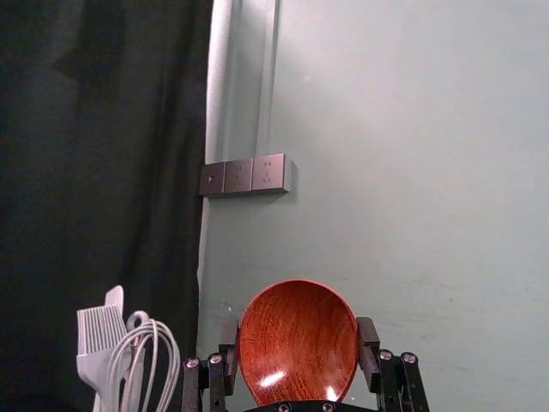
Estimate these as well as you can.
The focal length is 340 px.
I want to know how far pixel 157,93 is from the camera.
Answer:
87.1cm.
Is it more than 100cm from the camera to pixel 446,94?
Answer:
No.
distance from camera to pixel 491,291?
Answer:
57.5cm.
Who is nearer to the camera, pixel 467,213 or pixel 162,182?
Answer:
Pixel 467,213.
Please report the distance between the lens and pixel 69,124.
Answer:
73.6cm.
